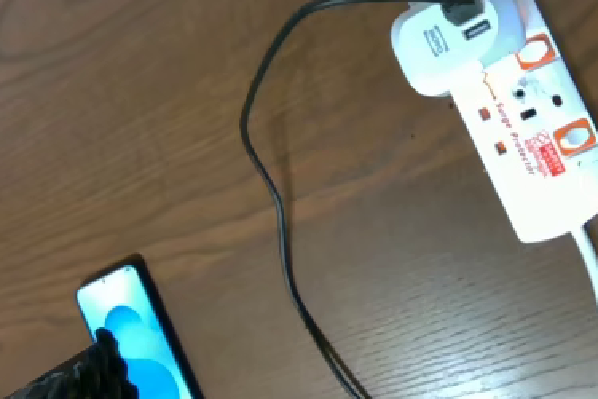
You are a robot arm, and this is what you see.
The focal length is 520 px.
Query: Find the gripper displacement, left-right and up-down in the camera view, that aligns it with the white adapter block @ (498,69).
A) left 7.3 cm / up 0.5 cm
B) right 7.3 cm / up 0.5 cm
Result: B) right 7.3 cm / up 0.5 cm
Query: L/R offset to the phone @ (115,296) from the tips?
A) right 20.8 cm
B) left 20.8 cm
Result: B) left 20.8 cm
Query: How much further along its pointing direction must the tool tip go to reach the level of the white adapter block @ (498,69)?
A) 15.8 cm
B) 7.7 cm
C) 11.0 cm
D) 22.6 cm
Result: D) 22.6 cm
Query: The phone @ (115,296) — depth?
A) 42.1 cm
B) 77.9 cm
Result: A) 42.1 cm
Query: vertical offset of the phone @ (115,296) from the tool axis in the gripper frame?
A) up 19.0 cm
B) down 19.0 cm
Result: B) down 19.0 cm
